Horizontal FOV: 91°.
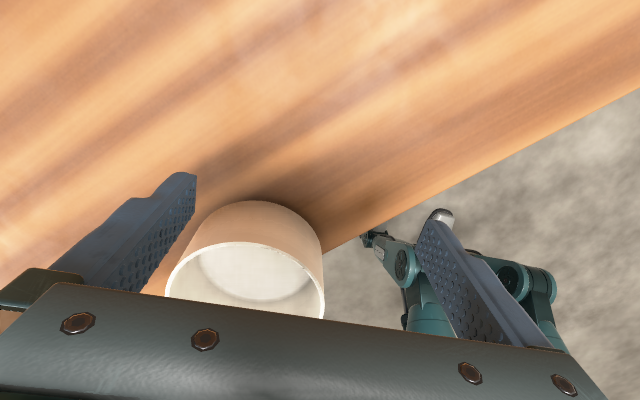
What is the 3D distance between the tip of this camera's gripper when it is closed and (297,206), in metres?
0.083

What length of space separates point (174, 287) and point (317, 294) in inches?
3.77

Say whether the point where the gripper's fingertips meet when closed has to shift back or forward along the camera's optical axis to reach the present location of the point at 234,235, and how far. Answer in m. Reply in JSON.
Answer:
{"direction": "forward", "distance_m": 0.031}

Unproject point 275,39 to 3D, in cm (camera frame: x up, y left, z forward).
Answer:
(9.4, 2.6, 18.4)

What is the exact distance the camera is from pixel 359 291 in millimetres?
1390

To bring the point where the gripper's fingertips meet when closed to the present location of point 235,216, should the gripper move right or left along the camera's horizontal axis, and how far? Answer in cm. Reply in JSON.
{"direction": "left", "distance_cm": 5.2}

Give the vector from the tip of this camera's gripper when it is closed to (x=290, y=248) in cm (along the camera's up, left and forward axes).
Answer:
(-2.2, 1.4, 3.6)

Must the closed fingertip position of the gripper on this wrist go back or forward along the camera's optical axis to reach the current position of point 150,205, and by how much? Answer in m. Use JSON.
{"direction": "back", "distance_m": 0.043}

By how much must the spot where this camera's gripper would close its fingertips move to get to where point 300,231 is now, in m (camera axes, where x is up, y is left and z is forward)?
(-0.014, 0.010, 0.061)

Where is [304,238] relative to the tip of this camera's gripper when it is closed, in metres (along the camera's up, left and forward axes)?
(-0.018, 0.007, 0.059)

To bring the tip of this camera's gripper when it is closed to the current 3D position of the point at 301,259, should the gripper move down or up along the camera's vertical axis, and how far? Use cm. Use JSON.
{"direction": "down", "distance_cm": 2.8}

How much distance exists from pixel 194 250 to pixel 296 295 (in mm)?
108

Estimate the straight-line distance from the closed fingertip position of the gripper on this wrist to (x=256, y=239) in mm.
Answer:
47

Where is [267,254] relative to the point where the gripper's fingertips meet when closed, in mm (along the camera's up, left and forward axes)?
(-36, 38, 97)

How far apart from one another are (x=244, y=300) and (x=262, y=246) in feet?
0.360

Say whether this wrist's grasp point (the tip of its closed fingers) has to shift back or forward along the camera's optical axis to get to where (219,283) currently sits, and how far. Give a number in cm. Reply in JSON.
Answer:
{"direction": "forward", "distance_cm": 10.8}

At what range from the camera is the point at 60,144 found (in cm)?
20.8

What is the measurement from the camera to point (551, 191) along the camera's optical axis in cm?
119.5

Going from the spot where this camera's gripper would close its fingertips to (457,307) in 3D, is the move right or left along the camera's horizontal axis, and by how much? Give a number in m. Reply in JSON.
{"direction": "right", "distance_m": 0.055}

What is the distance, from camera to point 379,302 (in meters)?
1.423
